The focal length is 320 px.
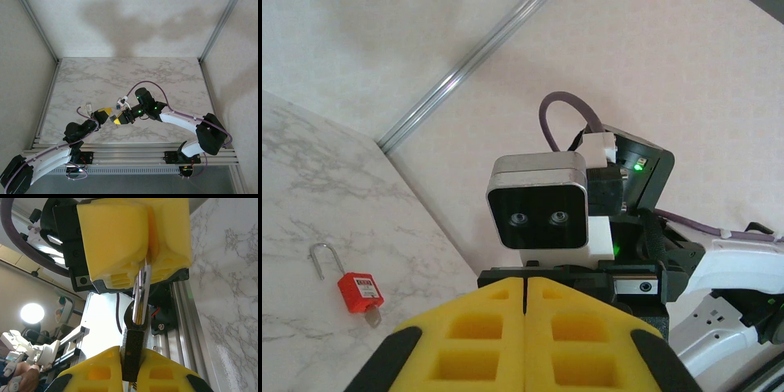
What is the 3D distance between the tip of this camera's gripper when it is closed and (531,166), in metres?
0.057

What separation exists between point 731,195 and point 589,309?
0.800 m

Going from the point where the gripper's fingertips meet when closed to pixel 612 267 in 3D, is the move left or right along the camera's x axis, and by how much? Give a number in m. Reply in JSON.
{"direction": "right", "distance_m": 0.047}

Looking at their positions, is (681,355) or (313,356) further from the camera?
(681,355)

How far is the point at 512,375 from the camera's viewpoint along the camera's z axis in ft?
0.175

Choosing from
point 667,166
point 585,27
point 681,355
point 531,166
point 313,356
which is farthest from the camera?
point 585,27

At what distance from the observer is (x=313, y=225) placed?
17.03 inches

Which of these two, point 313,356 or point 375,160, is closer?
point 313,356

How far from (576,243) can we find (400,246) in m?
0.499

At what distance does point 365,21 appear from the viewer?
61.9 cm

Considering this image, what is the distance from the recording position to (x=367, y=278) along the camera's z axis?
0.408 m

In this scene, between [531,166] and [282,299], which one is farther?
[282,299]

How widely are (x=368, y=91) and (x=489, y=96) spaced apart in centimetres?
30.7

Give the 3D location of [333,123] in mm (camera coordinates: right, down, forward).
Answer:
(-442, -166, 741)

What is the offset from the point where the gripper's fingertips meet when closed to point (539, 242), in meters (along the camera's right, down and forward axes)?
(0.007, -0.007, 0.055)

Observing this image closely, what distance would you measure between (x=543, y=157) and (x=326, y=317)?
0.335 m

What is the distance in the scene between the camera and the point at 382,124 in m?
0.877

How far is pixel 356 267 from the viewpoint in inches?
17.37

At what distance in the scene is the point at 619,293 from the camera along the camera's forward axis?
0.550ft

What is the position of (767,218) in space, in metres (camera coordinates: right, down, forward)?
(0.542, 0.054, 0.699)

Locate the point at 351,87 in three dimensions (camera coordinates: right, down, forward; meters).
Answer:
(-0.385, -0.244, 0.717)

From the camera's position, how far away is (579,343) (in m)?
0.061

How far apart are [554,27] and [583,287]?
0.881 metres

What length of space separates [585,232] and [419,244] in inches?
22.16

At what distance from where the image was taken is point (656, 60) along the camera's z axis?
79.9 centimetres

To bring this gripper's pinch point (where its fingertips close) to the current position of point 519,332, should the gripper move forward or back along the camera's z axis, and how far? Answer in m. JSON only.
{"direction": "back", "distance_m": 0.030}

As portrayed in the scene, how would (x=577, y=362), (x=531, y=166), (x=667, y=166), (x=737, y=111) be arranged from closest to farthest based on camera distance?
(x=577, y=362) < (x=531, y=166) < (x=667, y=166) < (x=737, y=111)
